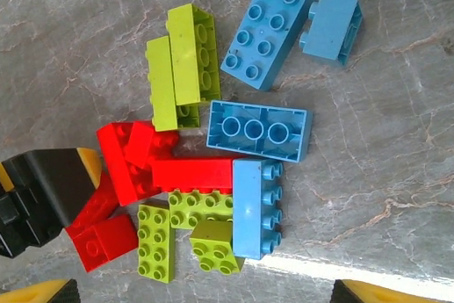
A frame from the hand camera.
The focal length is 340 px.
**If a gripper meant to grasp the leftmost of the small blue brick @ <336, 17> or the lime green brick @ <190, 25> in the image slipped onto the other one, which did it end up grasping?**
the small blue brick

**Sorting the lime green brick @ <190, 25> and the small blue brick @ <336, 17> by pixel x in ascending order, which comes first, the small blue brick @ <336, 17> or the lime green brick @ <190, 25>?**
the lime green brick

